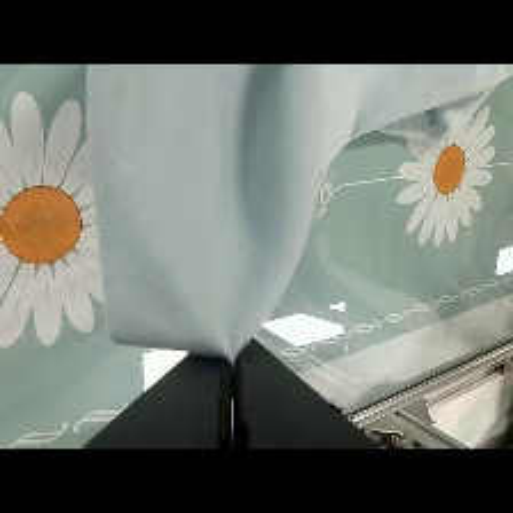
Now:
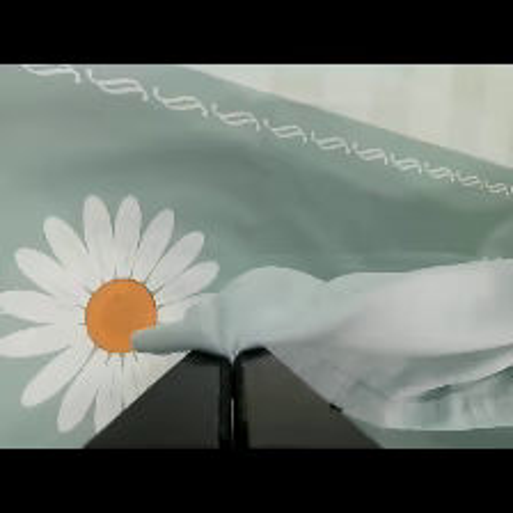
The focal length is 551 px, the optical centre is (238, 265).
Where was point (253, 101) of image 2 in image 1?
out of view
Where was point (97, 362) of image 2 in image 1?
[26, 277]
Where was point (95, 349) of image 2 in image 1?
[20, 264]
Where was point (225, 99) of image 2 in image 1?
out of view
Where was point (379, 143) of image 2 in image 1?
out of view
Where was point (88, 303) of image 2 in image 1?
[0, 219]
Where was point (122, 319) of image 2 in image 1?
[43, 229]
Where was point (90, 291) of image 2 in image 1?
[0, 207]
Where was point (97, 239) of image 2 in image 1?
out of view
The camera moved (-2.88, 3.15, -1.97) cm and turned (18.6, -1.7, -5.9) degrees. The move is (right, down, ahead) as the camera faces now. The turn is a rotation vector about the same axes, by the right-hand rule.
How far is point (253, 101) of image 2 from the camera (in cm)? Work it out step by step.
In image 1: out of view, so can't triangulate
Depth by eye ≈ 31.4 cm
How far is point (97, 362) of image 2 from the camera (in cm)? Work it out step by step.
In image 1: (26, 277)
Lens distortion: small
With the camera's turn undone = (26, 277) rotated by (-18.6, 1.7, 5.9) degrees = (24, 439)
Parallax in y = 439 - 362 = 77 px
Pixels from centre = 439 - 265 = 174 px
Depth = (focal length · move down - pixels from centre · move ahead) / parallax = (551 · 3.15 - 174 · (-1.97)) / 77 = (1735.65 - (-342.78)) / 77 = 2078.43 / 77 = 27.0 cm
